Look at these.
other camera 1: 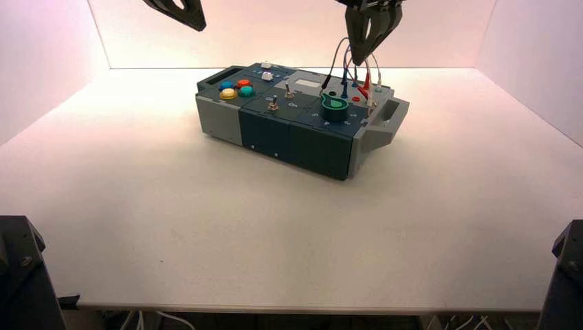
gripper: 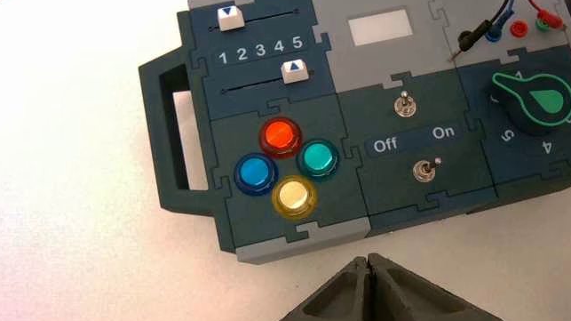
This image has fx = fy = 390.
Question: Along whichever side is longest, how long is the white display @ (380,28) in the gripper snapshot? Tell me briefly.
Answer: It's 49 mm long.

